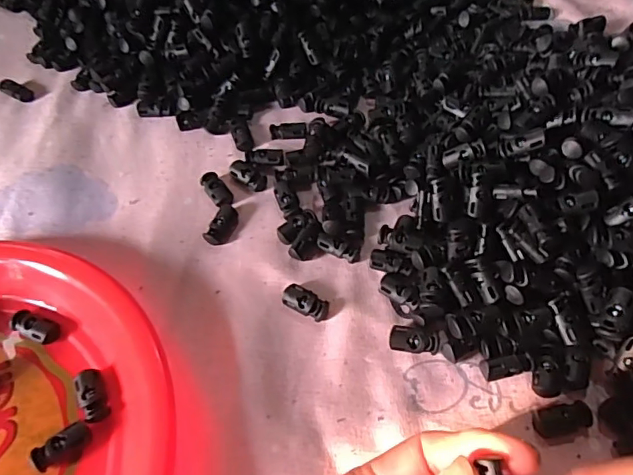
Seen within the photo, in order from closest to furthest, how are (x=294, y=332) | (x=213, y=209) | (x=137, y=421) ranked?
1. (x=137, y=421)
2. (x=294, y=332)
3. (x=213, y=209)

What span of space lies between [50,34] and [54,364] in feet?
0.967

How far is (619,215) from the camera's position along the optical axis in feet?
0.899

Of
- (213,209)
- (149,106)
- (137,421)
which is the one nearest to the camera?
(137,421)

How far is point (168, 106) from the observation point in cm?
38.4

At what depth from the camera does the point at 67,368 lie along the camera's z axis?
0.277 m

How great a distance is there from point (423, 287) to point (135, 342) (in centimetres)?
16.1

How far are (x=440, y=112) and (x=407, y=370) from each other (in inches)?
7.20

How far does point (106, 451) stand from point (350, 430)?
0.125 m

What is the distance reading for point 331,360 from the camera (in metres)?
0.279

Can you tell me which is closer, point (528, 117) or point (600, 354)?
point (600, 354)

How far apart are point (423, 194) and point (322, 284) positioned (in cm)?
8.4

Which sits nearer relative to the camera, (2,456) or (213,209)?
(2,456)

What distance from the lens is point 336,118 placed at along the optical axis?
0.371 m

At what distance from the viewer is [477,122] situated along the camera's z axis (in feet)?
1.055

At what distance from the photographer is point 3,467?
247 mm

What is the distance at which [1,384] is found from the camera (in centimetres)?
27.0

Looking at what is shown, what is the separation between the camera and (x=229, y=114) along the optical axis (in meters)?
0.368

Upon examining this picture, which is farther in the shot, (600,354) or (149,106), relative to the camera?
(149,106)

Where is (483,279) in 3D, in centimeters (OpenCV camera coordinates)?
(9.4, 2.4, 27.9)

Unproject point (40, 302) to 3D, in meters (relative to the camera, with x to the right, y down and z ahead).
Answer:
(-0.166, 0.039, 0.298)

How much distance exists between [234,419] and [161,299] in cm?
8.7

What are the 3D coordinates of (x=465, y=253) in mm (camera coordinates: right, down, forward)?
(86, 9, 286)
